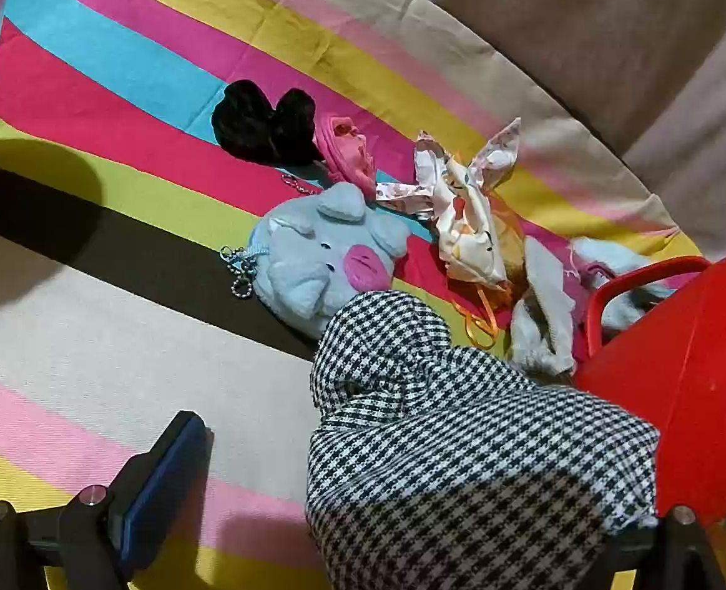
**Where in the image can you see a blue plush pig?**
<327, 254>

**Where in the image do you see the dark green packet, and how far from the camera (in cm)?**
No dark green packet in view, so I can't say.

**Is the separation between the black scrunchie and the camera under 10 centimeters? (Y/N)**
N

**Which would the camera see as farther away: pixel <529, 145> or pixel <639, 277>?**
Farther: pixel <529, 145>

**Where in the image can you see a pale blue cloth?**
<540, 298>

